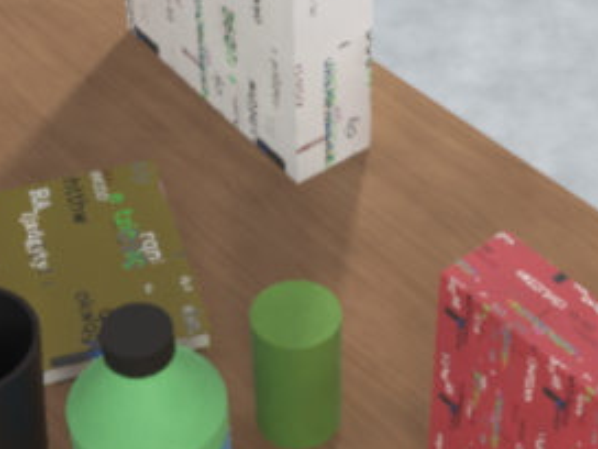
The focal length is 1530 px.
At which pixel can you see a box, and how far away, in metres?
[544, 434], 0.613 metres

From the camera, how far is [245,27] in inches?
34.35

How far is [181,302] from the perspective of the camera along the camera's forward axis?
2.698 feet

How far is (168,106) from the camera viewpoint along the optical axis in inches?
37.74

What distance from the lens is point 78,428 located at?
2.101ft

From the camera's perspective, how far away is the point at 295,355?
716mm
